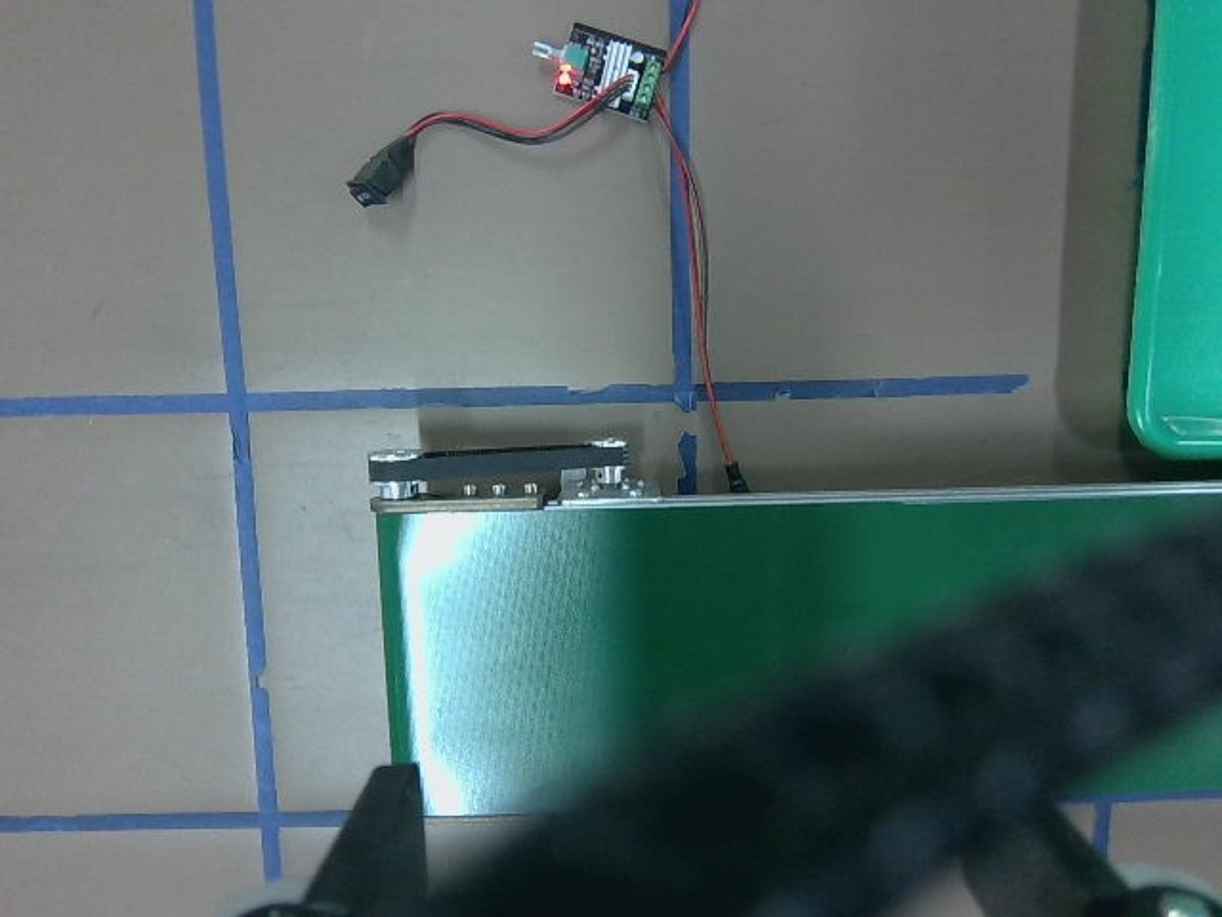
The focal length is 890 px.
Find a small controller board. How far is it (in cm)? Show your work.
Pixel: (596, 56)
Edges: (557, 55), (657, 86)
Size in pixels = sqrt((657 - 557)^2 + (86 - 55)^2) = 105 px
Actual size ≈ 5.3 cm
Depth = focal length * actual size / size in pixels = 890 * 5.3 / 105 = 44.9 cm
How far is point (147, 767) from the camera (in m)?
0.506
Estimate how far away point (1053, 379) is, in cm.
47.7
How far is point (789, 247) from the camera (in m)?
0.468
